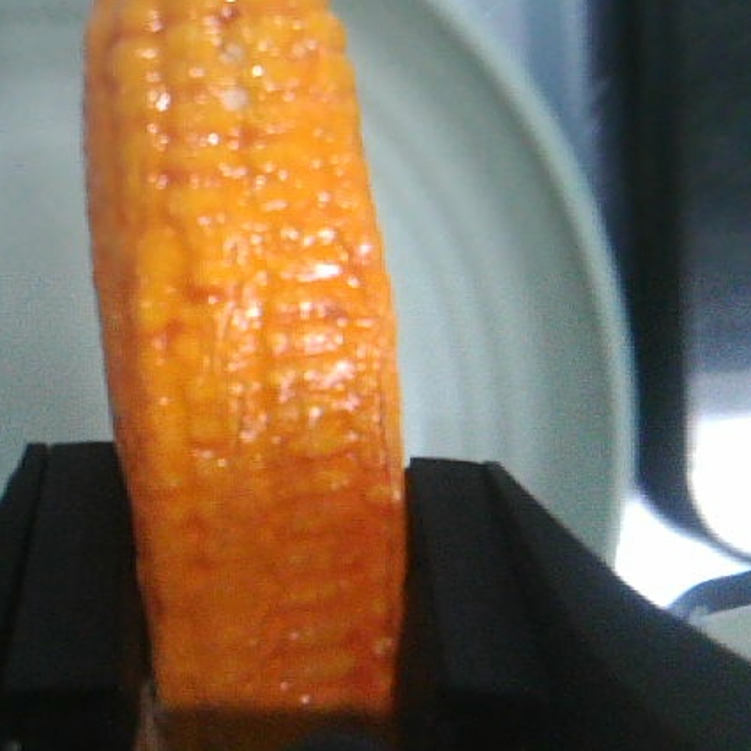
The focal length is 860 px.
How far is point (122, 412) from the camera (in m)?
0.092
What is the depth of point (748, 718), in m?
0.066
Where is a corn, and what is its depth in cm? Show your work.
Location: (244, 297)
Edges: (102, 340), (391, 311)
Size in the image = √((391 - 102)² + (340 - 311)²) = 290 px
True size ≈ 3.2 cm
Depth = focal length × true size / size in the image = 860 × 3.2 / 290 = 9.5 cm
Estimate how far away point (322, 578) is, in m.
0.092
